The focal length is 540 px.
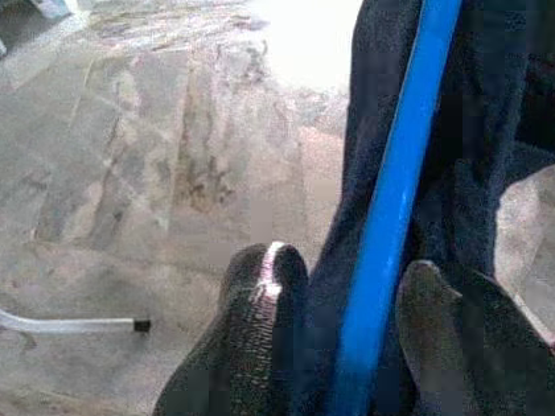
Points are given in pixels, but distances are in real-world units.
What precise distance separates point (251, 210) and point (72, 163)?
1.566 feet

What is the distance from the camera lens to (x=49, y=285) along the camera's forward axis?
108.6 cm

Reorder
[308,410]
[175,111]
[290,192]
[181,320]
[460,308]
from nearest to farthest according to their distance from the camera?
[460,308] < [308,410] < [181,320] < [290,192] < [175,111]

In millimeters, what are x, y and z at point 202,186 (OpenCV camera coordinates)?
(-165, -47, 1238)

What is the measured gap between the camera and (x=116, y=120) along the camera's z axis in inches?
56.55

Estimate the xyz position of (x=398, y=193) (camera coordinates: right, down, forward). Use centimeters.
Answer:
(2.5, -0.3, 11.0)

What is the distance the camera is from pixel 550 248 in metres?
1.02

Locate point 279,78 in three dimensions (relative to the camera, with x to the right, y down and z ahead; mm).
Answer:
(9, -353, 1504)

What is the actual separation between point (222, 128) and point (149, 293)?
50.0 centimetres

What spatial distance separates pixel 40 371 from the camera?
0.96 metres

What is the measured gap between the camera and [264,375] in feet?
0.21

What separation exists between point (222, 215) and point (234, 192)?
2.92 inches

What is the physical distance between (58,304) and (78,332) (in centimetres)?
13.3

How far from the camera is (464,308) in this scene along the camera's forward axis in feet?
0.24

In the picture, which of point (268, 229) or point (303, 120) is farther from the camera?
point (303, 120)

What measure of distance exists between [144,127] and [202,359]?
139.8 centimetres

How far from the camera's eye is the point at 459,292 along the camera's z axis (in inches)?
3.05

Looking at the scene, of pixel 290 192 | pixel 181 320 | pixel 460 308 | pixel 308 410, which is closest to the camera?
pixel 460 308

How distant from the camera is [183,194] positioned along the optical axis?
122.8cm

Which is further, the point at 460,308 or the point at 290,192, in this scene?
the point at 290,192

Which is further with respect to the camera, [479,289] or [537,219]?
[537,219]

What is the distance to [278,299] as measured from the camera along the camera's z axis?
0.08m

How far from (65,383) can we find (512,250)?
2.827 ft
